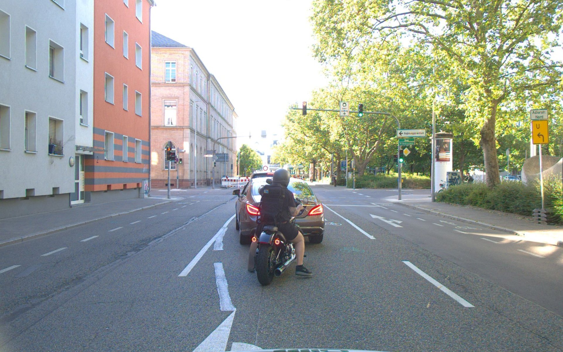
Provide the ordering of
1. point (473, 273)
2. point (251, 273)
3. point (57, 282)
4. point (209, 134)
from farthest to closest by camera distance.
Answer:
1. point (209, 134)
2. point (473, 273)
3. point (57, 282)
4. point (251, 273)

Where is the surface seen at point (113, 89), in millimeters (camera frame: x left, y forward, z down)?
(8935, 24425, -4108)

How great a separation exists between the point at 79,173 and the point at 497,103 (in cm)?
1896

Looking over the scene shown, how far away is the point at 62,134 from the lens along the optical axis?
18718 millimetres

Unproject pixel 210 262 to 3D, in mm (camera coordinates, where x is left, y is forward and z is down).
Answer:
(1320, 8318, 1506)

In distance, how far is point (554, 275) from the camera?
7595mm

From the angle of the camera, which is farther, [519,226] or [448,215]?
[448,215]

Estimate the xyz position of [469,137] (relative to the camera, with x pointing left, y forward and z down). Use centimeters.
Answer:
(-843, 2180, -157)

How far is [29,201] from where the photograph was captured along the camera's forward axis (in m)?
16.4

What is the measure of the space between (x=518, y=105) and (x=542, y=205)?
24.2 feet

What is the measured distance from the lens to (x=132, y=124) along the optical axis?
1087 inches

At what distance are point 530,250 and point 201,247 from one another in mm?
7068

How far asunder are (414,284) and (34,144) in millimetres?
14610

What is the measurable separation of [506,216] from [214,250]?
12.0m

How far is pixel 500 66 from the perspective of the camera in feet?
70.9

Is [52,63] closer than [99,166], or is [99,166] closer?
[52,63]

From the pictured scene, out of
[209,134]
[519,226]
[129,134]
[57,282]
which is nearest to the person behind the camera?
[57,282]

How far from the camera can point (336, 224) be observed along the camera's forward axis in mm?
14606

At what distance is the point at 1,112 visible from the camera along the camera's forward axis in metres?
14.9

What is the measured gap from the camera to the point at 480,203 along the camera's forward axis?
68.7 ft

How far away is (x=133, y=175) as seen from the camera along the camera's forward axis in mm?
27650

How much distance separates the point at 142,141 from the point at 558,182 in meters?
22.8
